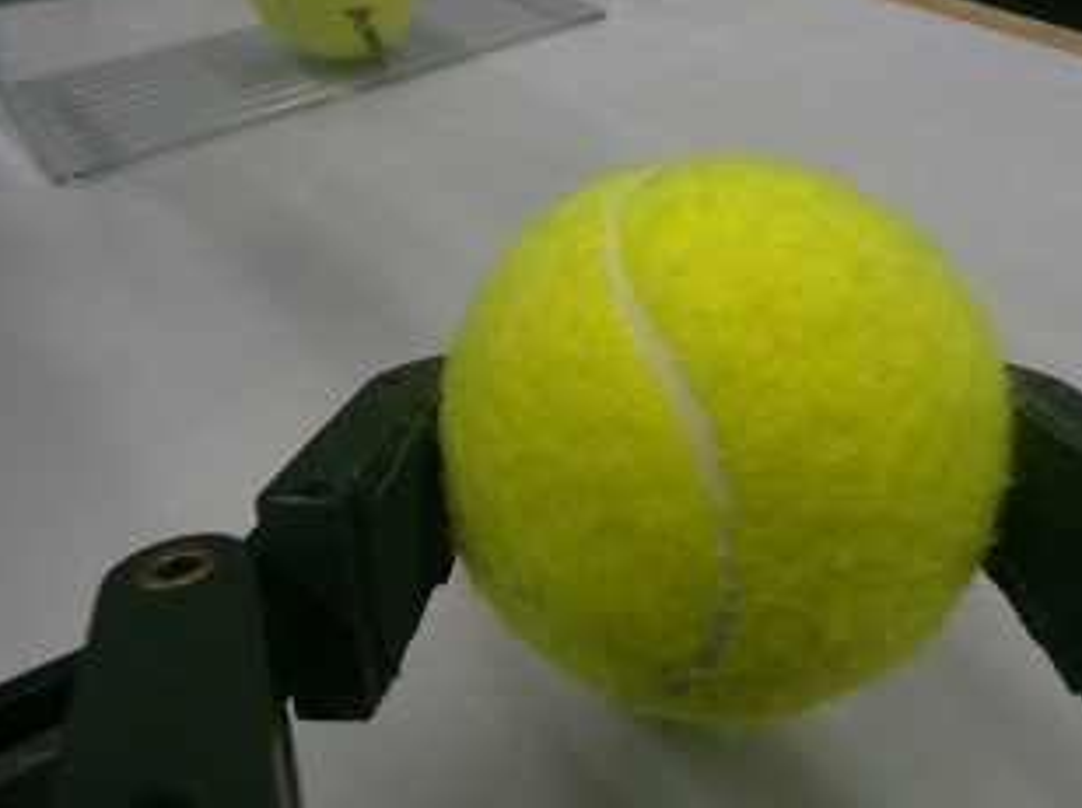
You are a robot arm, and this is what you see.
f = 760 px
Q1. Find the depth of the tennis ball at (726,379). Use millimetres. Tell me briefly.
A1. Depth: 69 mm.

Q2. Tell me how wide the tennis ball at (726,379) is. Use millimetres. Tell me briefly.
A2. 60 mm wide.

